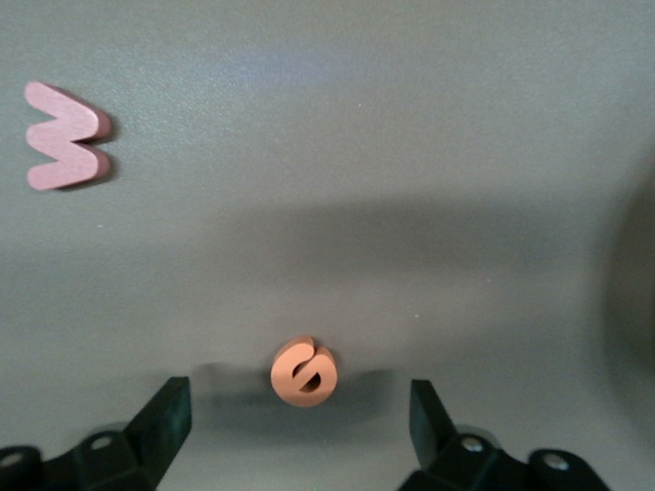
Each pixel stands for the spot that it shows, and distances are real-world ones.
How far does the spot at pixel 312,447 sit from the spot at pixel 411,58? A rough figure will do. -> Around 16 centimeters.
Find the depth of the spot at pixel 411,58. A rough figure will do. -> Around 14 centimeters.
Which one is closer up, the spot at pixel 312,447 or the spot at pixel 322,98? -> The spot at pixel 322,98.
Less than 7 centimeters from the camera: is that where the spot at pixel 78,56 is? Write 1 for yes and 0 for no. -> 0
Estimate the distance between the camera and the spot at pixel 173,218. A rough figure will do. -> Around 15 centimeters.
